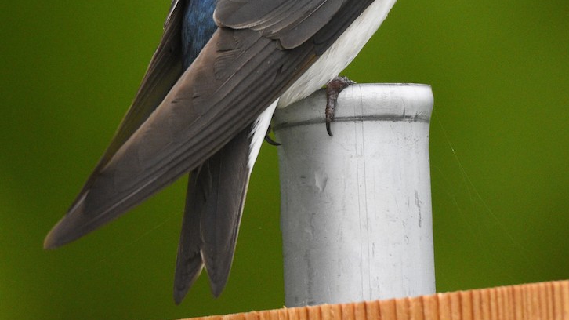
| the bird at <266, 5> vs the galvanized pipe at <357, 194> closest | The galvanized pipe |
